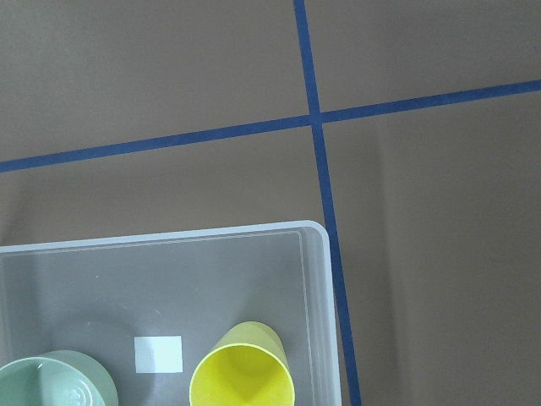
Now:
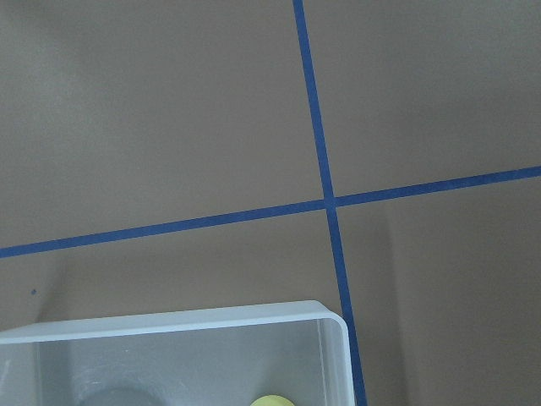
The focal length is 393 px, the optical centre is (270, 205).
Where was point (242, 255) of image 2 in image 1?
[219, 176]
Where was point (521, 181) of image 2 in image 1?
[524, 95]
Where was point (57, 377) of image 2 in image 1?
[24, 305]
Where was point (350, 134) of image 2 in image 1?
[339, 42]
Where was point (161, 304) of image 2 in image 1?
[132, 228]
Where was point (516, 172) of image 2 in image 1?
[520, 85]
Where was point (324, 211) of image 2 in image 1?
[309, 127]
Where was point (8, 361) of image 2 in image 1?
out of view
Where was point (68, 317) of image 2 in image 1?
[33, 242]
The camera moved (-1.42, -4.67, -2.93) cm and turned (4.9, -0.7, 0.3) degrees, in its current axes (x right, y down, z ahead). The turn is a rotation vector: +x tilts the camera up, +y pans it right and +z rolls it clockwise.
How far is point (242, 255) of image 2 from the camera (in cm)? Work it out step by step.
In image 1: (219, 176)
Lens distortion: small
Without the rotation = (219, 176) rotated by (-4.9, 0.7, -0.3) degrees = (224, 210)
Parallax in y = 210 - 255 = -45 px
Pixels from centre = 210 - 205 = 5 px
Depth = (focal length × move down - pixels from centre × move ahead) / parallax = (393 × (-4.67) - 5 × (-2.93)) / (-45) = (-1835.31 - (-14.65)) / (-45) = -1820.66 / (-45) = 40.5 cm
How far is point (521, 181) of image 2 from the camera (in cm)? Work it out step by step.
In image 1: (524, 95)
Lens distortion: small
Without the rotation = (524, 95) rotated by (-4.9, 0.7, -0.3) degrees = (525, 128)
Parallax in y = 128 - 181 = -53 px
Pixels from centre = 128 - 205 = -77 px
Depth = (focal length × move down - pixels from centre × move ahead) / parallax = (393 × (-4.67) - (-77) × (-2.93)) / (-53) = (-1835.31 - 225.61) / (-53) = -2060.92 / (-53) = 38.9 cm
